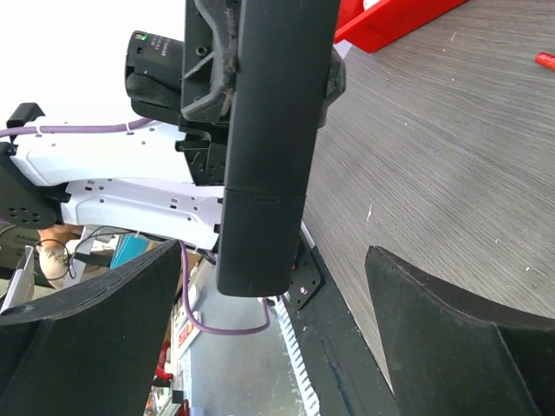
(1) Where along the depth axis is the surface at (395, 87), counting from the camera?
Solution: 0.484 m
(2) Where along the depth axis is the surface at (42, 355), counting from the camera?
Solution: 0.062 m
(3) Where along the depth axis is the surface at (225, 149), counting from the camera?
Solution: 0.318 m
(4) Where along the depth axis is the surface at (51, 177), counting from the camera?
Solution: 0.361 m
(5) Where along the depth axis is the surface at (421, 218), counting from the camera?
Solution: 0.373 m
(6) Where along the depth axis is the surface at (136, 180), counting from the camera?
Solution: 0.439 m
